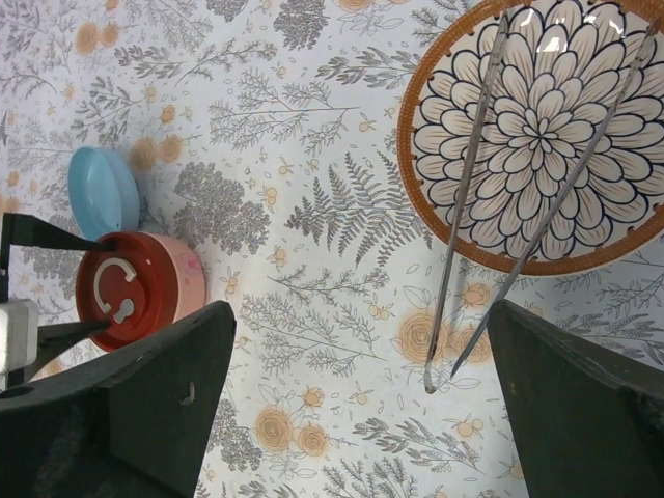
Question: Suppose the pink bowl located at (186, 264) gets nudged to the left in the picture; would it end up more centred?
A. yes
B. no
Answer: B

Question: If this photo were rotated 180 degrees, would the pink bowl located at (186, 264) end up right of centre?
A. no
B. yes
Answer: B

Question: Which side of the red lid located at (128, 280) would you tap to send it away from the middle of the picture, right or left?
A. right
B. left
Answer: A

